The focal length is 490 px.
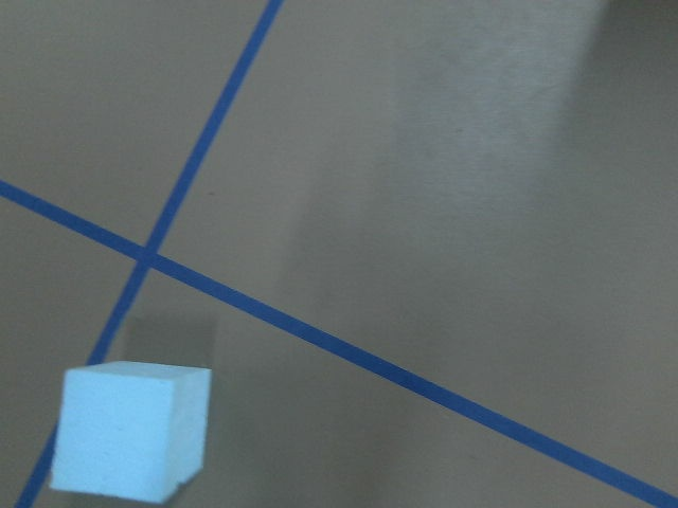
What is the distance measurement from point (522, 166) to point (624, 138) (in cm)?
6.0

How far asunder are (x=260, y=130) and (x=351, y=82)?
6.3 centimetres

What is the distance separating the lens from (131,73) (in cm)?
31.2

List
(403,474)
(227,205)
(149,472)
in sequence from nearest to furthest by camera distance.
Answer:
1. (149,472)
2. (403,474)
3. (227,205)

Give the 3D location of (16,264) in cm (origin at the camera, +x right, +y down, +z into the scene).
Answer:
(-20.0, 0.7, 30.2)

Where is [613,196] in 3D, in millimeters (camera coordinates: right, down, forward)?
(157, -32, 279)

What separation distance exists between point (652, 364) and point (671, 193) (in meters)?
0.097

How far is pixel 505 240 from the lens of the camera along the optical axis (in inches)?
11.06

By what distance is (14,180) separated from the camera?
12.16 inches

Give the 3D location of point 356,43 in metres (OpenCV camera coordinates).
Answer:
(0.011, -0.129, 0.302)

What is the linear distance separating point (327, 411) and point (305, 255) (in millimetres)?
90

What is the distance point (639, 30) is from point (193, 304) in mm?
312

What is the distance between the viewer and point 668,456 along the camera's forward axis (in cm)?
26.0

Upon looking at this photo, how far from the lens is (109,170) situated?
305mm

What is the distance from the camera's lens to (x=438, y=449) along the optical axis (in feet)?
0.886

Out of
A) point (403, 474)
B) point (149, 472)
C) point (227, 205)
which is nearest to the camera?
point (149, 472)

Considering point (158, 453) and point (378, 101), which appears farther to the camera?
point (378, 101)

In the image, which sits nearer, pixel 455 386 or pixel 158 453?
pixel 158 453

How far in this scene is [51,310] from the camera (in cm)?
29.7

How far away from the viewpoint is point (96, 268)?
29.8 centimetres

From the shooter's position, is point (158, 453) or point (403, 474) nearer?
point (158, 453)

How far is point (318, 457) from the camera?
0.274 meters

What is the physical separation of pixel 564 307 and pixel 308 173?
0.166m
